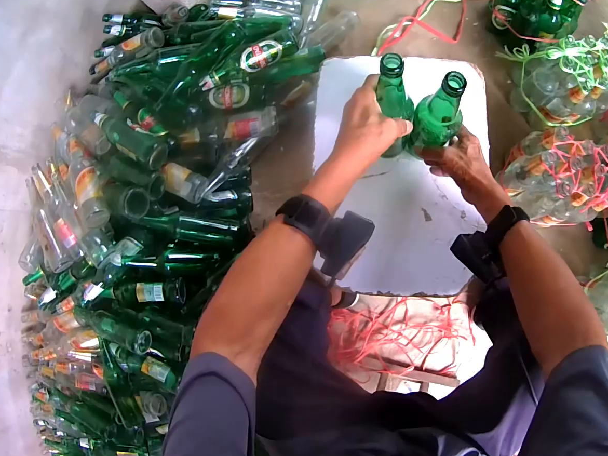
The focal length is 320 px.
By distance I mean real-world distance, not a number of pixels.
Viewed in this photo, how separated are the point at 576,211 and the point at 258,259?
663 millimetres

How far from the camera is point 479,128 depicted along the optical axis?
0.499m

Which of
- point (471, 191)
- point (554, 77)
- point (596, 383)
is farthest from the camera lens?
point (554, 77)

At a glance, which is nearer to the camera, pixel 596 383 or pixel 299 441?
pixel 596 383

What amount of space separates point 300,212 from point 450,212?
33.5cm

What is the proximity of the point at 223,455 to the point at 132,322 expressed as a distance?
595 millimetres

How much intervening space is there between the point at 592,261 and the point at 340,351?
0.761m

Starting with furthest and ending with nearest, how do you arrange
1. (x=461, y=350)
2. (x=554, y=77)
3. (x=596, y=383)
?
(x=461, y=350), (x=554, y=77), (x=596, y=383)

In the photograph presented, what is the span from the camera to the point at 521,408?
282mm

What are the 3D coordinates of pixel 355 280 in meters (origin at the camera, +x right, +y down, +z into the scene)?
(0.090, 0.093, 0.557)

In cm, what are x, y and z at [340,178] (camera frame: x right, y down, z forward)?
(3.8, -5.2, 33.4)

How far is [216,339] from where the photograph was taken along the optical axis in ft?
0.870

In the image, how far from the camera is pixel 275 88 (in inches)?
30.20

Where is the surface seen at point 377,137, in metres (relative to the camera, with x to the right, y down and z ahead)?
(0.081, -0.100, 0.339)

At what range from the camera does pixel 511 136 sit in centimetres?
70.8

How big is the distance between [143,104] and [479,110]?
2.423 feet

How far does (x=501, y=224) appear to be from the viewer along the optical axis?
0.313m

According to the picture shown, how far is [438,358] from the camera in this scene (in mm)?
731

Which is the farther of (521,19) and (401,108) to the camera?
(521,19)

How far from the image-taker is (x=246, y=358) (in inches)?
10.80

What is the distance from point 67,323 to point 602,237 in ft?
4.915

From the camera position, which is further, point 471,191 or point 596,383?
point 471,191

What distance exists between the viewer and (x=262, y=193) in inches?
33.26
